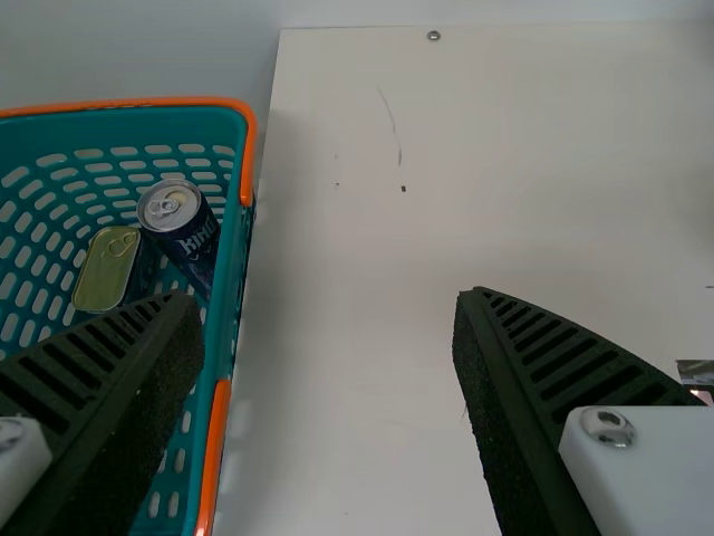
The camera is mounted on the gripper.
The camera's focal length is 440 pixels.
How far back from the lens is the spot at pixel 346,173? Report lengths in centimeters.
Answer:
39.2 cm
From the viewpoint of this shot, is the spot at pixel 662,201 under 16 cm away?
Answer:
No
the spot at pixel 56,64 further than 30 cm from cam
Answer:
Yes
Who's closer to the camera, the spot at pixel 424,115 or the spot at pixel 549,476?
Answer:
The spot at pixel 549,476
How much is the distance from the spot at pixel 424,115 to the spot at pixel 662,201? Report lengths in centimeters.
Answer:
22.1 cm
